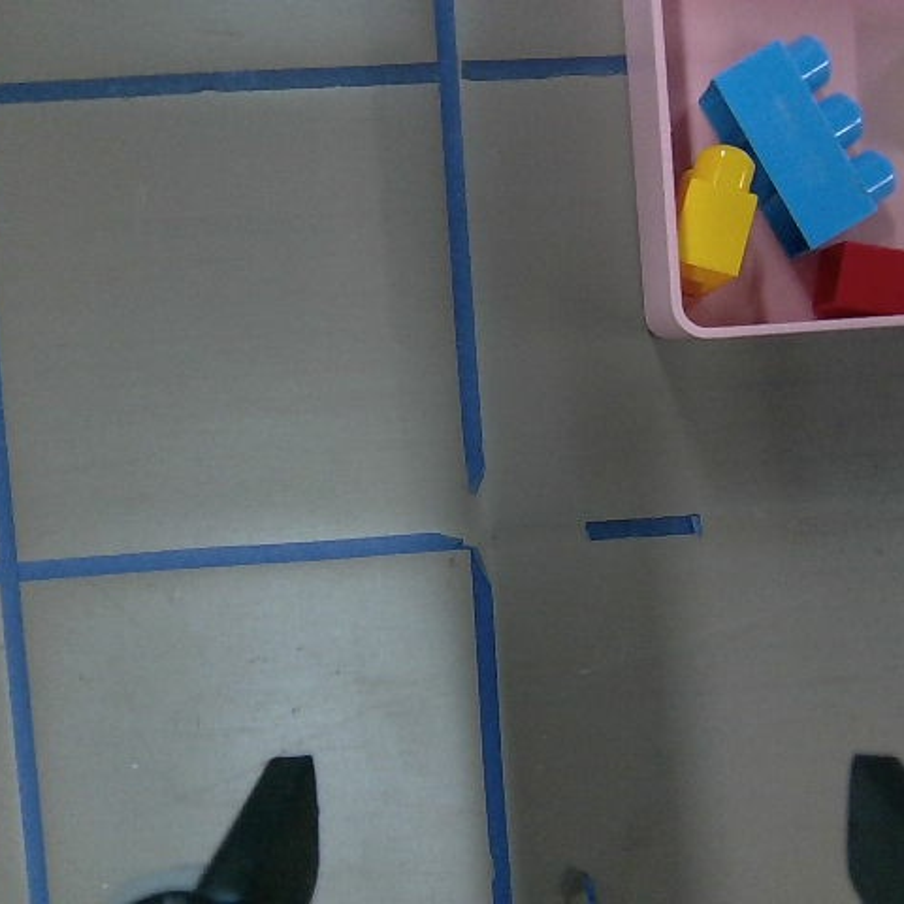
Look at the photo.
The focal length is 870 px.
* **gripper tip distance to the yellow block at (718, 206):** 31.2 centimeters.
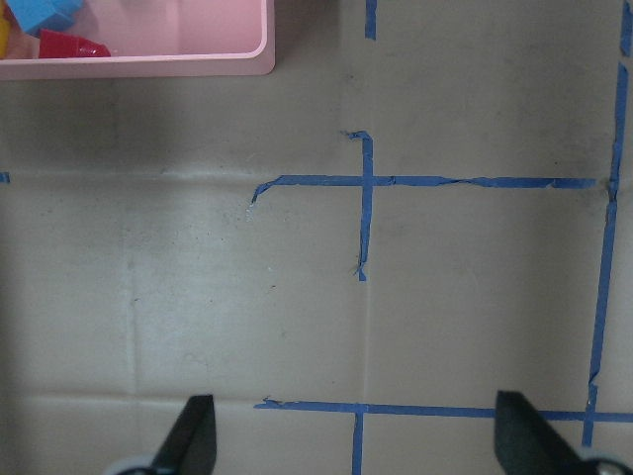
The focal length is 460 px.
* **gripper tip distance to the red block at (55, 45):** 43.6 centimeters.
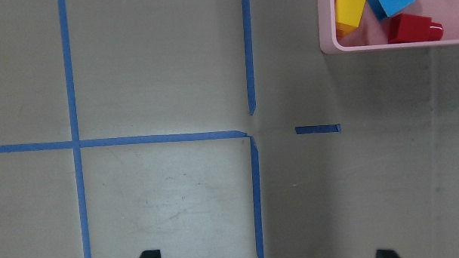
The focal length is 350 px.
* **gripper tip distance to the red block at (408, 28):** 36.9 centimeters.
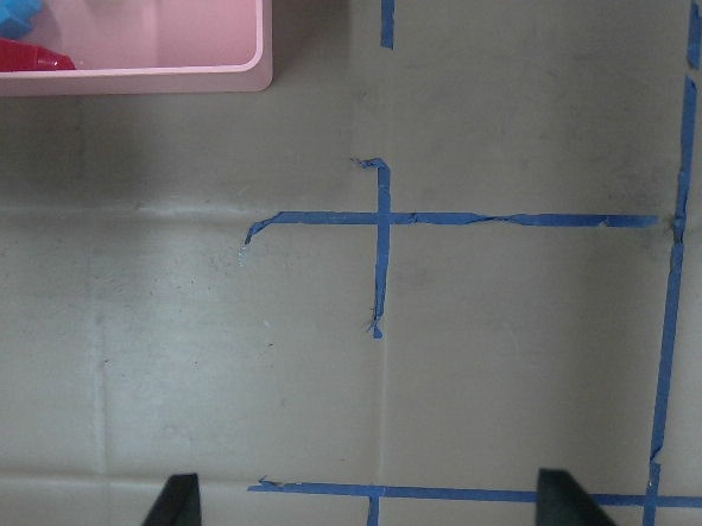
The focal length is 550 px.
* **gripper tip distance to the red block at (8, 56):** 43.7 centimeters.
